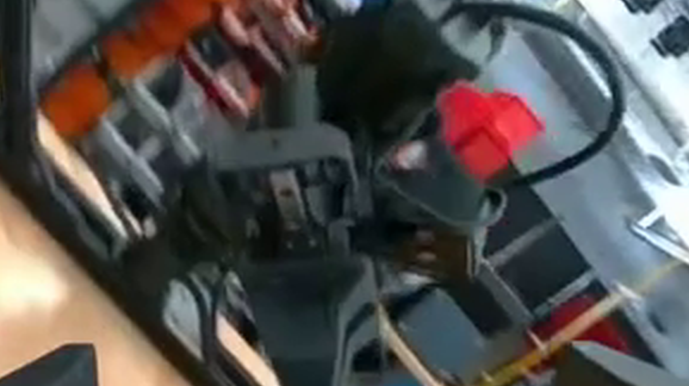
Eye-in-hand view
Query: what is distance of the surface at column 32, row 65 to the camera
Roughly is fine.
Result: Approximately 56 cm.
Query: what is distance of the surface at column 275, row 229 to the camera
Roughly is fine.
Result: Approximately 34 cm.
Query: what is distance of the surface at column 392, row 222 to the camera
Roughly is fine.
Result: Approximately 37 cm.
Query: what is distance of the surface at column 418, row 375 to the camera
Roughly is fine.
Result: Approximately 227 cm.
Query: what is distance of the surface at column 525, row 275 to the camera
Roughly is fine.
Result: Approximately 519 cm.
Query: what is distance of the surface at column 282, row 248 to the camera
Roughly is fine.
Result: Approximately 34 cm.
